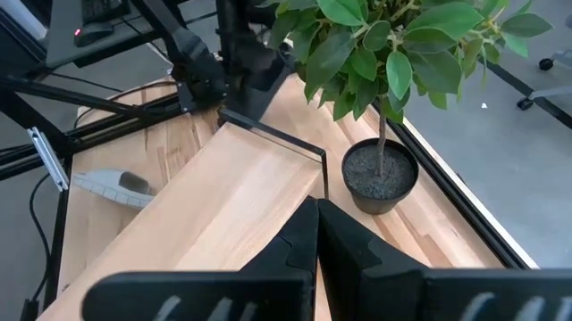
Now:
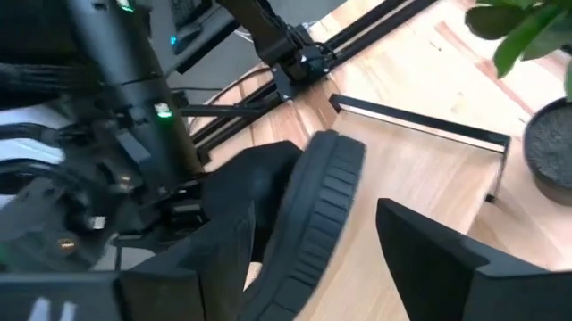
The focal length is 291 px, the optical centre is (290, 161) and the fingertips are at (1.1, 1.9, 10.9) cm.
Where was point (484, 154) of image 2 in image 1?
[312, 164]
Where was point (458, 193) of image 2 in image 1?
[293, 187]
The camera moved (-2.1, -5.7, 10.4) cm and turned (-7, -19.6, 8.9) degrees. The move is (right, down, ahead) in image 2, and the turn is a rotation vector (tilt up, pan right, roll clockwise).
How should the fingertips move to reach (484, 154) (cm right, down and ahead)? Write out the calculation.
In image 1: (312, 164)
Lens distortion: small
Corrected for the turn = (312, 164) rotated by (7, 19.6, -8.9) degrees = (417, 115)
Shift in x = 417 − 484 = -67 px
Pixels from centre = 417 − 290 = 127 px
Depth = (focal length × move right − pixels from centre × move ahead) / shift = (291 × (-2.1) − 127 × 10.4) / (-67) = (-611.1 − 1320.8) / (-67) = -1931.9 / (-67) = 28.8 cm
Right of the camera ≈ 19.5 cm
Down from the camera ≈ -0.7 cm
Offset = (right, down, depth) − fingertips = (19.5, -0.7, 28.8) − (1.1, 1.9, 10.9) = (18.4, -2.6, 17.9) cm
Between the fingers? no
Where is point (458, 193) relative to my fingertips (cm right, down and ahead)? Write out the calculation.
In image 1: (293, 187)
Lens distortion: small
Corrected for the turn = (293, 187) rotated by (7, 19.6, -8.9) degrees = (398, 143)
Shift in x = 398 − 458 = -60 px
Pixels from centre = 398 − 290 = 108 px
Depth = (focal length × move right − pixels from centre × move ahead) / shift = (291 × (-2.1) − 108 × 10.4) / (-60) = (-611.1 − 1123.2) / (-60) = -1734.3 / (-60) = 28.9 cm
Right of the camera ≈ 16.9 cm
Down from the camera ≈ 3.2 cm
Offset = (right, down, depth) − fingertips = (16.9, 3.2, 28.9) − (1.1, 1.9, 10.9) = (15.8, 1.3, 18.0) cm
Between the fingers? no
